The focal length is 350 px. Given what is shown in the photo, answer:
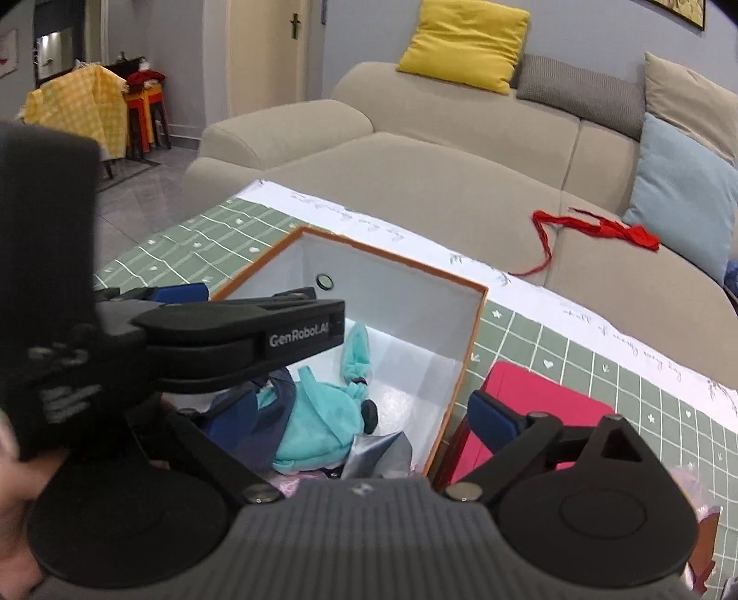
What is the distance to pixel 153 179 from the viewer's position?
1.72 m

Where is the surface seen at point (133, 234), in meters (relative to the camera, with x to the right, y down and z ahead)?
(-1.027, -0.344, 1.274)

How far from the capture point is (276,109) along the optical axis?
1.00 meters

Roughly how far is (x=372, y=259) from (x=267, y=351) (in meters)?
0.26

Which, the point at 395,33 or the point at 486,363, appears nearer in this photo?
the point at 486,363

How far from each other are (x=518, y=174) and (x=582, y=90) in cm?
42.7

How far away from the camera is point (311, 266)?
1.295 feet

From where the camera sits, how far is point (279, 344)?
110 millimetres

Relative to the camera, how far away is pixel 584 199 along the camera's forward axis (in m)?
0.92

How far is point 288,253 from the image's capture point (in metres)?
0.36

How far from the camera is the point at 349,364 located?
34.9cm

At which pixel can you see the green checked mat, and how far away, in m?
(599,369), 0.394 m

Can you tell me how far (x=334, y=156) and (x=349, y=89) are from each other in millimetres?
550

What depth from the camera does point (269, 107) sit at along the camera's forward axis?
2.36 meters

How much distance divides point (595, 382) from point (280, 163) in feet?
2.86

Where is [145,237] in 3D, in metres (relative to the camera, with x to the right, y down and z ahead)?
(-0.937, -0.316, 1.251)

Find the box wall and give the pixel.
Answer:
(461, 369)

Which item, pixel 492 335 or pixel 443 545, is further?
pixel 492 335
